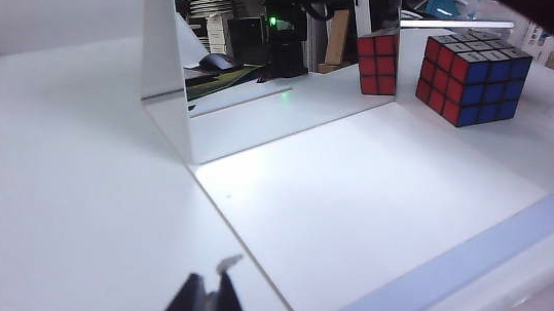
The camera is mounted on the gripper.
In the gripper's forward direction, the gap from the tips to the cube at (473, 73) measures 25.3 cm.
The TCP must translate sideways to align with the cube at (473, 73), by 16.7 cm right.
